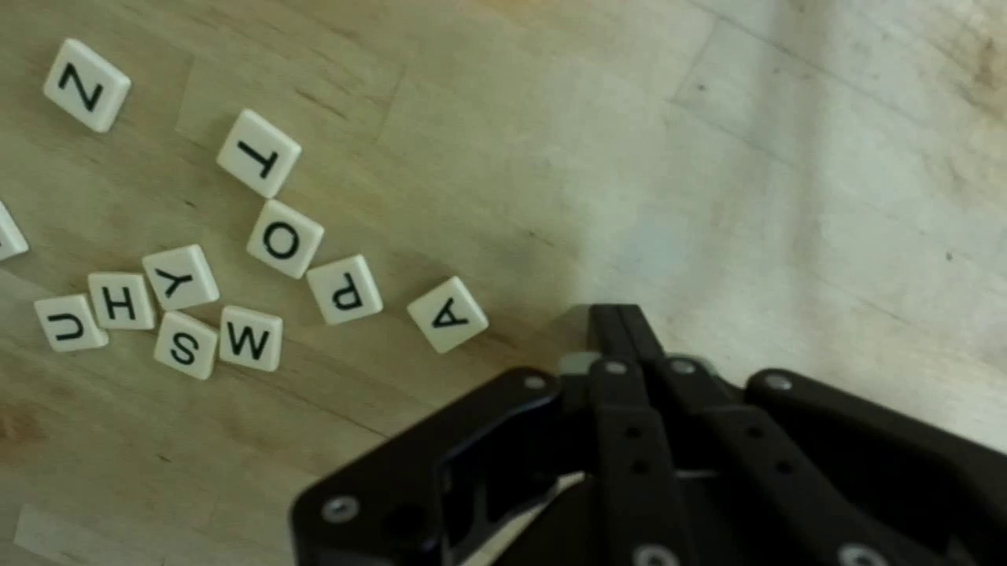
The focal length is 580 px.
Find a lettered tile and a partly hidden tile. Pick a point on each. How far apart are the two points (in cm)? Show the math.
Lettered tile: at (445, 311), depth ≈ 17.7 cm
Partly hidden tile: at (71, 331), depth ≈ 19.1 cm
Gap in the image plane ≈ 12.5 cm
Depth gap = 19.1 − 17.7 = 1.4 cm
Total distance = √(gap in the image plane² + depth gap²) = √(12.5² + 1.4²) = 12.6 cm
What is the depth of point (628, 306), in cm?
16.4
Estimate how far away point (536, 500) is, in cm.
12.0
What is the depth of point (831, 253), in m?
0.163
